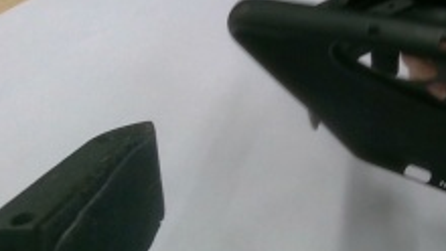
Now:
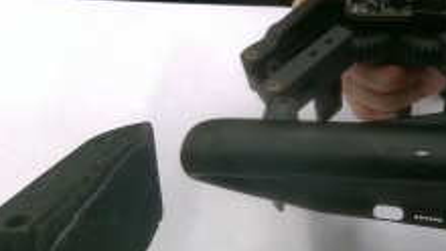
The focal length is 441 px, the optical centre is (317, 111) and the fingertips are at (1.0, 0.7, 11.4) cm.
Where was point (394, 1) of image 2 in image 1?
out of view
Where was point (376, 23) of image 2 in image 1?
out of view
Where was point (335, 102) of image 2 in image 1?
[393, 67]
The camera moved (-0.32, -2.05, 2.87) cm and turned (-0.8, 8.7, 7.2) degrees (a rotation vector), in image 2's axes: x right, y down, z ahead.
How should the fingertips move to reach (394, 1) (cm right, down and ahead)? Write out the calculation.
In image 1: out of view, so can't triangulate
Depth ≈ 19.9 cm
Right of the camera = (x − centre x) × depth ÷ focal length = (394 − 317) × 19.9 ÷ 441 = 3.5 cm
Down from the camera = (y − centre y) × depth ÷ focal length = (1 − 111) × 19.9 ÷ 441 = -5.0 cm
Offset = (right, down, depth) − fingertips = (3.5, -5.0, 19.9) − (1.0, 0.7, 11.4) = (2.5, -5.7, 8.5) cm
Between the fingers? no
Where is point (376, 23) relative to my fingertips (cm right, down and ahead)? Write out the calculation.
In image 1: out of view, so can't triangulate
Depth ≈ 19.9 cm
Right of the camera = (x − centre x) × depth ÷ focal length = (376 − 317) × 19.9 ÷ 441 = 2.7 cm
Down from the camera = (y − centre y) × depth ÷ focal length = (23 − 111) × 19.9 ÷ 441 = -4.0 cm
Offset = (right, down, depth) − fingertips = (2.7, -4.0, 19.9) − (1.0, 0.7, 11.4) = (1.7, -4.7, 8.5) cm
Between the fingers? no
